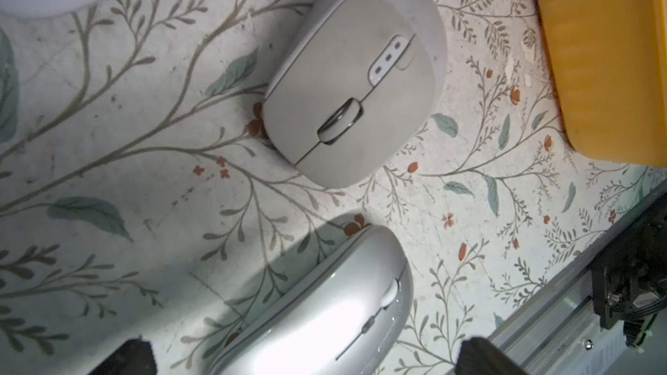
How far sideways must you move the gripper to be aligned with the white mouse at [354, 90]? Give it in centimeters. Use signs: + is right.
+2.0
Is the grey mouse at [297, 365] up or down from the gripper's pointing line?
down
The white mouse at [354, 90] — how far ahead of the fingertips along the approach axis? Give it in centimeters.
5.8
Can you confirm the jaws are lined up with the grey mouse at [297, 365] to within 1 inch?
Nope
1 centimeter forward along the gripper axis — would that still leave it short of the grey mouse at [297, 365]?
Yep
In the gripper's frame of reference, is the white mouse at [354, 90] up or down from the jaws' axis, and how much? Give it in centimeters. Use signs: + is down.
-5.8
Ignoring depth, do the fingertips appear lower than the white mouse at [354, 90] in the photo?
Yep
